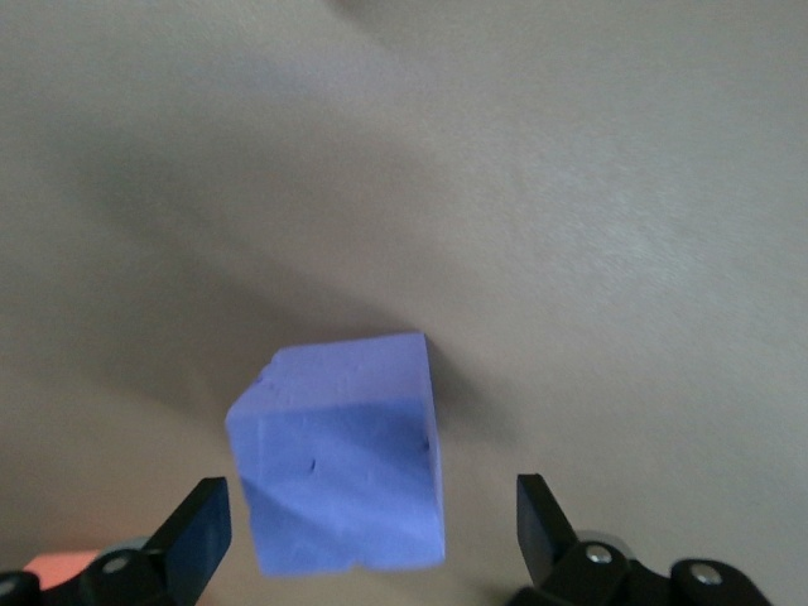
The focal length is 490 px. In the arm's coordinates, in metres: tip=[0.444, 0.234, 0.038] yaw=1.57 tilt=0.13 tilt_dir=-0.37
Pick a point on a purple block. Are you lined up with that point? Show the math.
Purple block: pixel (342, 461)
Where the gripper would land: (374, 482)
Offset right in the picture: about -0.007 m
Offset up in the picture: about 0.022 m
Picture right, in the arm's axes = (cos(yaw), sin(yaw)) = (cos(1.57), sin(1.57)) = (0.001, 1.000)
Picture up, in the arm's axes = (-sin(yaw), cos(yaw)) = (-1.000, 0.001)
Move = offset right * picture right + offset up * picture up = -0.007 * (0.001, 1.000) + 0.022 * (-1.000, 0.001) = (-0.022, -0.007) m
Goal = tip + move = (0.444, 0.234) + (-0.022, -0.007) = (0.422, 0.227) m
Distance to move = sqrt((-0.022)^2 + (-0.007)^2) = 0.023 m
Lined up (within 0.02 m)? 0.023 >= 0.02, so no
